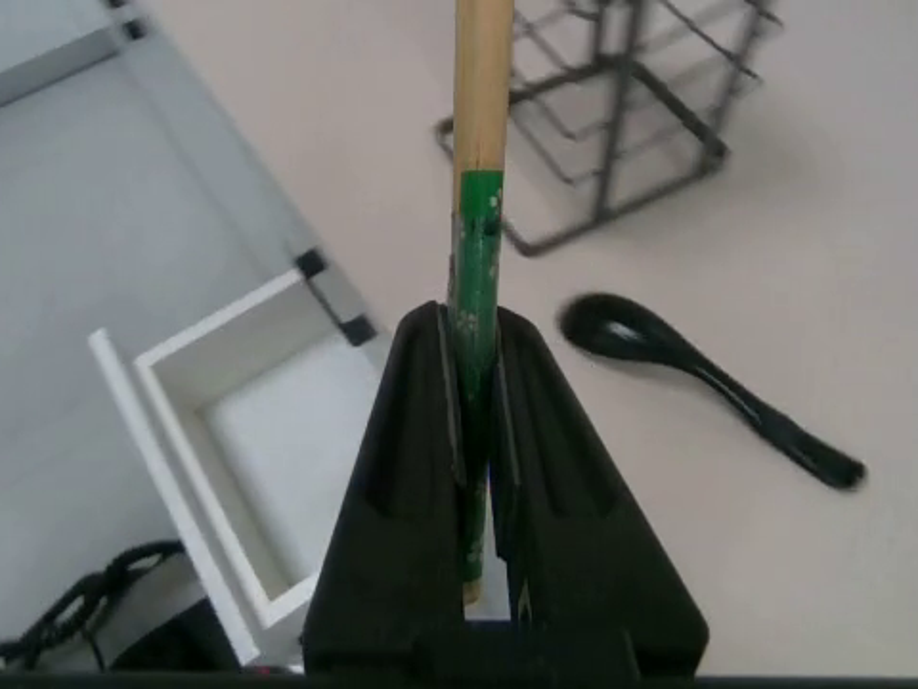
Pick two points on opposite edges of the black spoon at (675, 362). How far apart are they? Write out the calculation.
Real size ≈ 16.5 cm
Opposite edges: (571, 304), (865, 467)
Apparent size = √((865 - 571)² + (467 - 304)²) = 336 px
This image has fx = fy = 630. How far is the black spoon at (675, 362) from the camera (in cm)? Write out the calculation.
Distance = focal length · real size / apparent size = 630 · 16.5 / 336 = 30.9 cm
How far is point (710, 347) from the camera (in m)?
0.34
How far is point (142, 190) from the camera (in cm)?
142.1
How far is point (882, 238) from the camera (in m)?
0.38
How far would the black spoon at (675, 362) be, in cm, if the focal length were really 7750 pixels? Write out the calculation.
Distance = focal length · real size / apparent size = 7750 · 16.5 / 336 = 380.6 cm
